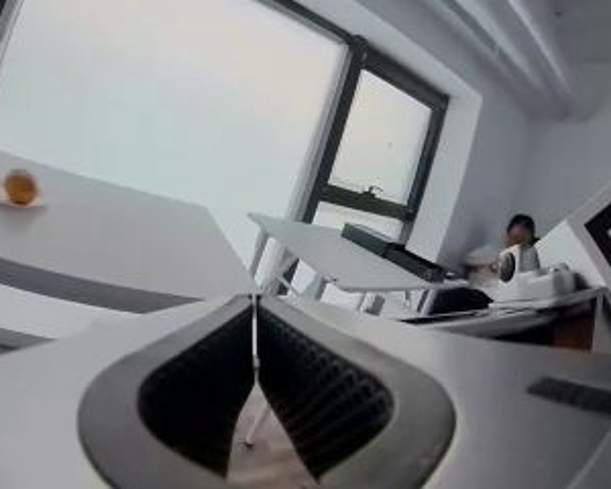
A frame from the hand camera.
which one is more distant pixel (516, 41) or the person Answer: I think the person.
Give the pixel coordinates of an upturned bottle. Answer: There isn't an upturned bottle in this view.
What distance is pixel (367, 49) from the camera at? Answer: Pixel (367, 49) sits about 147 cm away.
